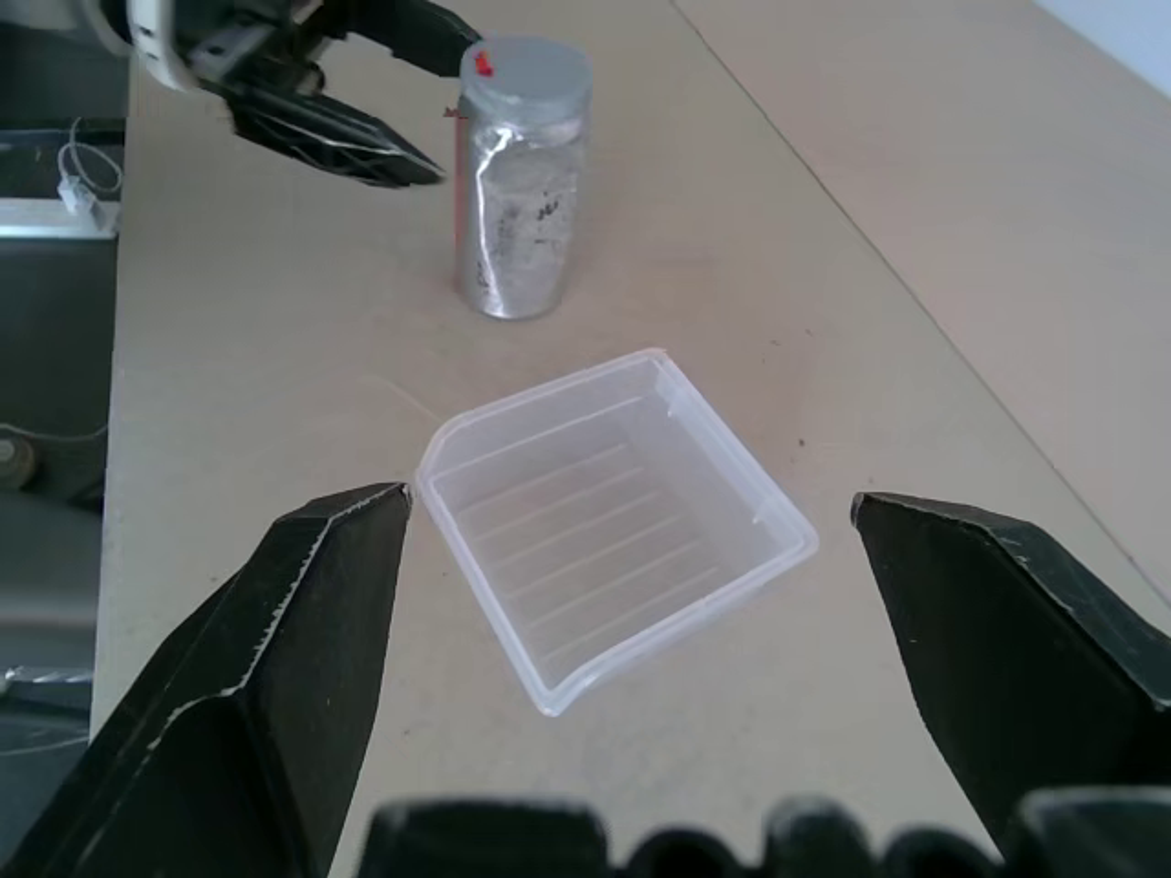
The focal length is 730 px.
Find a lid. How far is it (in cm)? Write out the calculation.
Position in the image: (526, 81)
Edges: (461, 80), (591, 80)
Span in pixels = 591 - 461 = 130 px
Actual span ≈ 5.0 cm
Distance from the camera = focal length · actual span / span in pixels = 730 · 5.0 / 130 = 28.1 cm
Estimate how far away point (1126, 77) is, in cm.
62.6
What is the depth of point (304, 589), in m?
0.068
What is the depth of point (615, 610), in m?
0.266
